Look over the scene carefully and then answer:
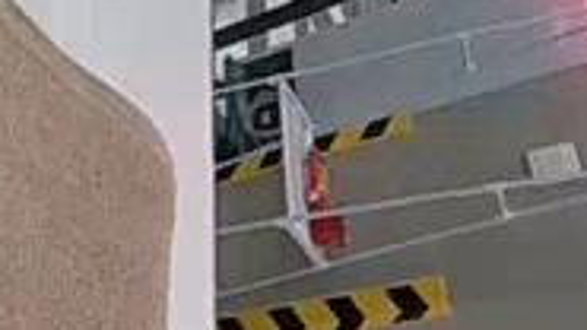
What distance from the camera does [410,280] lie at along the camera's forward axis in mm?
2111

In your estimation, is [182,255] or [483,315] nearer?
[182,255]

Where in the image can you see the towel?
(46, 188)

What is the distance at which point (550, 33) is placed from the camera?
94.18 inches

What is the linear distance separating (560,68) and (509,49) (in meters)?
0.166

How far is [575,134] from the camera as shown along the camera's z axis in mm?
2189

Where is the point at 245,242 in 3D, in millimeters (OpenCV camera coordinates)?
(-171, 267, 2347)

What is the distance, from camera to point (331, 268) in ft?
7.190

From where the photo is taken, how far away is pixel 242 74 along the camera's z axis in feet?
9.399

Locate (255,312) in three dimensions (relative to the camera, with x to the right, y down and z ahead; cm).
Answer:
(-13.1, 48.2, 223.0)

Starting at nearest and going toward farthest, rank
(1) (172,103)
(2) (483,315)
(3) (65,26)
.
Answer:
1. (3) (65,26)
2. (1) (172,103)
3. (2) (483,315)

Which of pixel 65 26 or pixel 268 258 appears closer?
pixel 65 26

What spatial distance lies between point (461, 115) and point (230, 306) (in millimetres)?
973

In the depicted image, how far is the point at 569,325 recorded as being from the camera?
222.5cm

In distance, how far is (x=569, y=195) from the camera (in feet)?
6.834

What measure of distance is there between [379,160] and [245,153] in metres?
0.519

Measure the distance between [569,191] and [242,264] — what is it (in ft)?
3.261

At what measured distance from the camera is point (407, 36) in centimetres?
264.3
